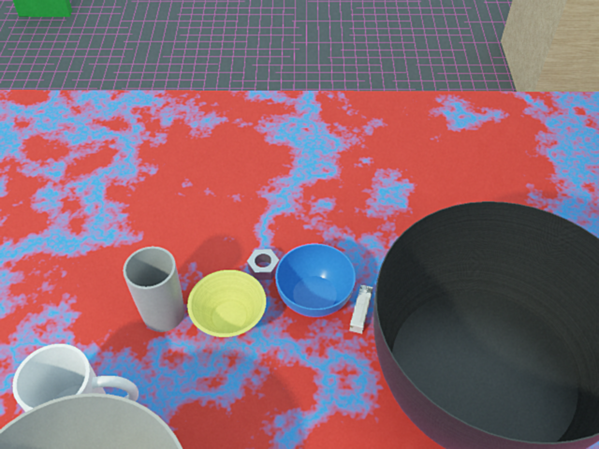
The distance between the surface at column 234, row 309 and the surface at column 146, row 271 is 10.6 cm.
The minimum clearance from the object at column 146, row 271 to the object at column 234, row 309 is 0.8 cm.
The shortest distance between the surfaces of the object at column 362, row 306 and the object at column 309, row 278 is 1.2 cm.
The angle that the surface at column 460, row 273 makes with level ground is 69 degrees.
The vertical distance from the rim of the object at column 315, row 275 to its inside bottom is 3.8 cm.
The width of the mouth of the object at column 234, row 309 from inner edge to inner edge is 7.7 cm.
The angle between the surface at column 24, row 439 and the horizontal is 86 degrees.
